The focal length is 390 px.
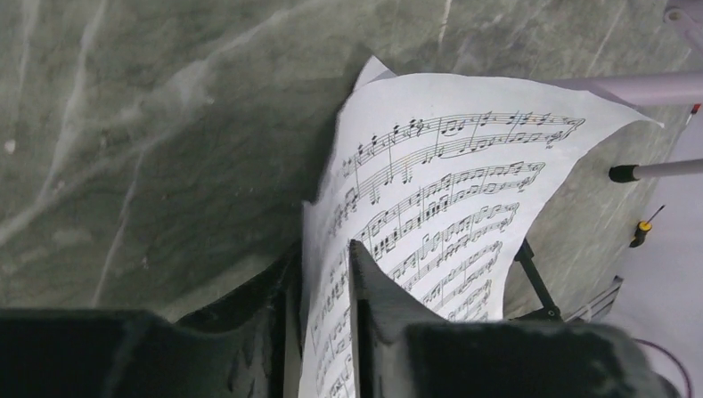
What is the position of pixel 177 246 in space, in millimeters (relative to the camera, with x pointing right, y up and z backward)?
(-61, -17, -133)

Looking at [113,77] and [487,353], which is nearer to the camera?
[487,353]

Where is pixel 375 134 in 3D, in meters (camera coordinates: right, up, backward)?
(0.010, 0.027, -0.162)

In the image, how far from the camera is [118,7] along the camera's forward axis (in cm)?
9.8

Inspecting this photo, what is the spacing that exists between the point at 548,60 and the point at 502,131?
0.321ft

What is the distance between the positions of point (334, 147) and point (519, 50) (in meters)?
0.138

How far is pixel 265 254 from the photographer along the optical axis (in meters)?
0.158

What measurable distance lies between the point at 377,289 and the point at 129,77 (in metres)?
0.089

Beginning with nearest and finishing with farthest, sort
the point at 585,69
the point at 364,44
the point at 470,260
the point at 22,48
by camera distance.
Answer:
1. the point at 22,48
2. the point at 364,44
3. the point at 470,260
4. the point at 585,69

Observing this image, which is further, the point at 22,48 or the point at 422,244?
the point at 422,244

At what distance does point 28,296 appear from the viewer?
0.357 ft

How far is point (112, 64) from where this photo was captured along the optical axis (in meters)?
0.102

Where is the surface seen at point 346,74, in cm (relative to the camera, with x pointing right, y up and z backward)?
(-0.2, 4.9, -15.2)

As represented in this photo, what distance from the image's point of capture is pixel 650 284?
0.668 meters

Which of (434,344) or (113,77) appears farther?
(113,77)

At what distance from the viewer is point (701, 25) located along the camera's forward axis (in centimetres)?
25.1

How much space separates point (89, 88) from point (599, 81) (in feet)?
0.645

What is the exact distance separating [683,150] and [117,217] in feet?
2.593

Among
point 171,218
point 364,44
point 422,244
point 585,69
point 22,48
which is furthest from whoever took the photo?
point 585,69

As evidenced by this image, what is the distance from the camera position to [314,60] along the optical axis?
141 millimetres

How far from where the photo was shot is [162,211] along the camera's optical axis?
0.410 feet

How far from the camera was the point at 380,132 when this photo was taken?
163mm
